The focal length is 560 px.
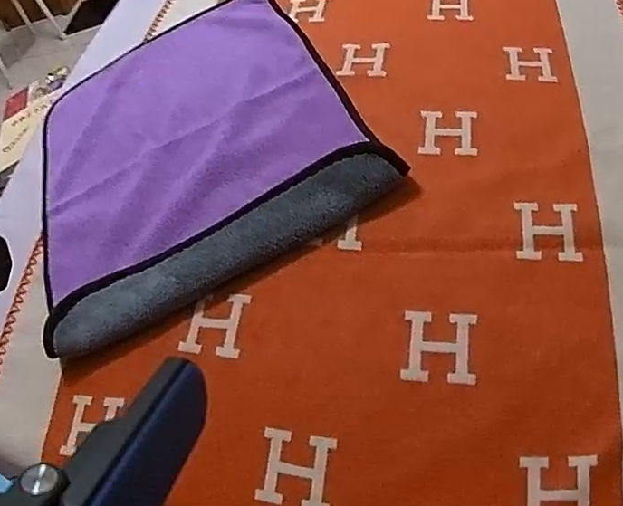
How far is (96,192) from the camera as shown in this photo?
46.6 centimetres

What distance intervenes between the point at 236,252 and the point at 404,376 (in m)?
0.143

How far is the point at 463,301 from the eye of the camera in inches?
13.37

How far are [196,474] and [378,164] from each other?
242 mm

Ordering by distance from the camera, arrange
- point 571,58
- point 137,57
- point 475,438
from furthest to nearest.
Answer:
point 137,57 → point 571,58 → point 475,438

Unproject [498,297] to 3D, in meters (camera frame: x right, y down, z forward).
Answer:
(0.117, 0.029, 0.335)

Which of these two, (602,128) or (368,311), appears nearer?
(368,311)

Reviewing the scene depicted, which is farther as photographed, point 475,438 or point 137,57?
point 137,57

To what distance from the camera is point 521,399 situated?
0.298m

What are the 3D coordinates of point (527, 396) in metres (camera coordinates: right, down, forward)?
(0.122, 0.086, 0.298)

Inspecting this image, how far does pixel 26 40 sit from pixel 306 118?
2474 mm

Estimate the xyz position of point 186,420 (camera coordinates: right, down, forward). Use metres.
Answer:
(-0.029, 0.037, 0.117)

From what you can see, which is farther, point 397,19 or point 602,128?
point 397,19

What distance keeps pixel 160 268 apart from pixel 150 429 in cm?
30.1

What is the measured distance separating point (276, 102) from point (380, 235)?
16.8cm

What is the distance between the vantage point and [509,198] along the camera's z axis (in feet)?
1.213

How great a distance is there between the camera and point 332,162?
0.391m

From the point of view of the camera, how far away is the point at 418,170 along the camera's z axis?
401 millimetres

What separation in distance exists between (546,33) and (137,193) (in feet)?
1.301

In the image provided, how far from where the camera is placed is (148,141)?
48.5 centimetres

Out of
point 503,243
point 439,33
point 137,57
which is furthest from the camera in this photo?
point 137,57

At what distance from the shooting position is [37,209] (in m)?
0.485

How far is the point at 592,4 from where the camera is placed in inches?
18.22
